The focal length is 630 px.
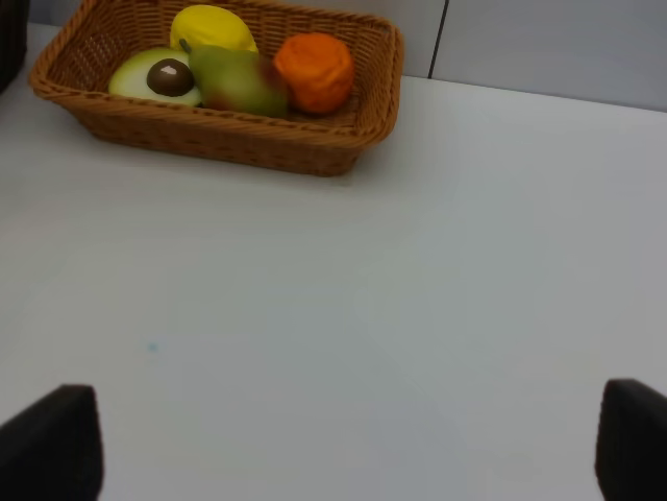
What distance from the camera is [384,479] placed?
37.6cm

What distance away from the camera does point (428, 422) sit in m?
0.404

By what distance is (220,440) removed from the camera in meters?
0.384

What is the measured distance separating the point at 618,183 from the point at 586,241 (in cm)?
9.3

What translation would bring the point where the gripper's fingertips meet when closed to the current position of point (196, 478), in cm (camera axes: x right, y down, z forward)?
(-8.3, 9.9, 24.8)

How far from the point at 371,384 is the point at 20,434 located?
337 millimetres

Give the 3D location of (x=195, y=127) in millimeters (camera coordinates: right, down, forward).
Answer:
(-107, -99, 493)

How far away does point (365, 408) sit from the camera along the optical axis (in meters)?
0.406

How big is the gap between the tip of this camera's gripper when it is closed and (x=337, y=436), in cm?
28.4

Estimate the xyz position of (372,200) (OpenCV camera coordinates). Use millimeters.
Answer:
(35, -46, 539)

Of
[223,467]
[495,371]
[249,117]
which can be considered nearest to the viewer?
[223,467]

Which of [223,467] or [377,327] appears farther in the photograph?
[377,327]

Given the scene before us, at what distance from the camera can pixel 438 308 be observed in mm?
466

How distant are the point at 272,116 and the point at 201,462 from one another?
0.283m

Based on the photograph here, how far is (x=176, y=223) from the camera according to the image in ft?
1.644

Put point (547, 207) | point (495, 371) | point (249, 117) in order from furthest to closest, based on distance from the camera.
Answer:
point (547, 207), point (249, 117), point (495, 371)

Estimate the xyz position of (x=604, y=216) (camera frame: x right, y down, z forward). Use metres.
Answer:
(0.236, -0.033, 0.549)

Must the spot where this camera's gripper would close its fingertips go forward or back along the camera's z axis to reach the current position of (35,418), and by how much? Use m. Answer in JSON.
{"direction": "back", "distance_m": 0.020}

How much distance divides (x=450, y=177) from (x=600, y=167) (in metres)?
0.148

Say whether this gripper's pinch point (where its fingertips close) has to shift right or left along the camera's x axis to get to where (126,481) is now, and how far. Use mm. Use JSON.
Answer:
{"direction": "left", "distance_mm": 122}

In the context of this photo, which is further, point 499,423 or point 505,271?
point 505,271

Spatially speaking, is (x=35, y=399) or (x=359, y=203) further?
(x=359, y=203)

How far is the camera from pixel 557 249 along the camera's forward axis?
20.34 inches

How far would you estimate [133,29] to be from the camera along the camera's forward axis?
625 millimetres

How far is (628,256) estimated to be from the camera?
0.519m

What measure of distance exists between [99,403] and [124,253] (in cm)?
12.6

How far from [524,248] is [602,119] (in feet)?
0.731
